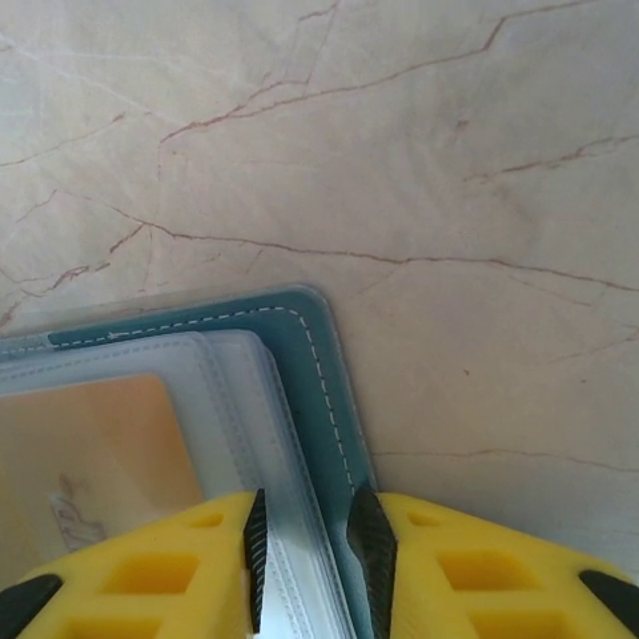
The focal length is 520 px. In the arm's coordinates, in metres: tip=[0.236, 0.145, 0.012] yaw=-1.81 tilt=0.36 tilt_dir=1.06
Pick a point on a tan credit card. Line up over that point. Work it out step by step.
Tan credit card: at (52, 471)
Where the gripper would land: (319, 513)
Gap right in the picture ≈ -0.059 m
Gap up in the picture ≈ -0.003 m
Picture right, in the arm's axes = (cos(yaw), sin(yaw)) = (cos(-1.81), sin(-1.81)) = (-0.237, -0.972)
Picture up, in the arm's axes = (-sin(yaw), cos(yaw)) = (0.972, -0.237)
Move = gap right × picture right + gap up × picture up = -0.059 × (-0.237, -0.972) + (-0.003) × (0.972, -0.237) = (0.011, 0.058) m
New position = tip + move = (0.236, 0.145) + (0.011, 0.058) = (0.247, 0.203) m
Length of the move = √(0.011² + 0.058²) = 0.059 m
Already lined up (within 0.02 m)? 0.059 ≥ 0.02, so no
